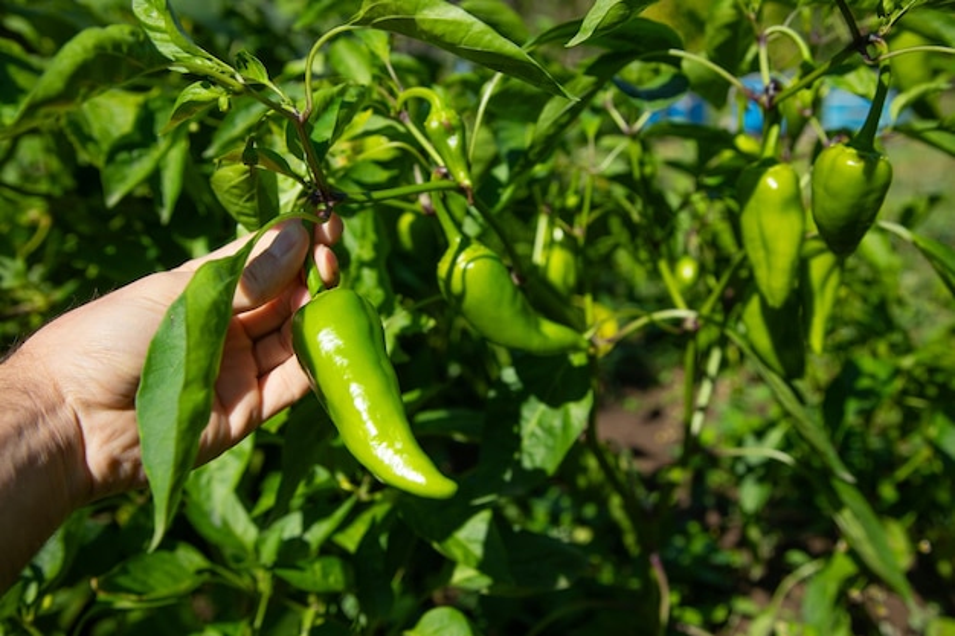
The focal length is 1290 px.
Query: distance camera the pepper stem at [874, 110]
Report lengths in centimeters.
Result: I'd estimate 59.7 cm.
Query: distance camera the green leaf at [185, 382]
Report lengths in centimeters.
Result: I'd estimate 47.7 cm.
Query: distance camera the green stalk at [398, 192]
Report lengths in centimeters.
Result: I'd estimate 57.8 cm.
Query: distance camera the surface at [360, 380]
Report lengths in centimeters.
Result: I'd estimate 55.4 cm.
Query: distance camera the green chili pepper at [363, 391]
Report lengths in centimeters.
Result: I'd estimate 55.3 cm.
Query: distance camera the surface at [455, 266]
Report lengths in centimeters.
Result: I'd estimate 63.4 cm.
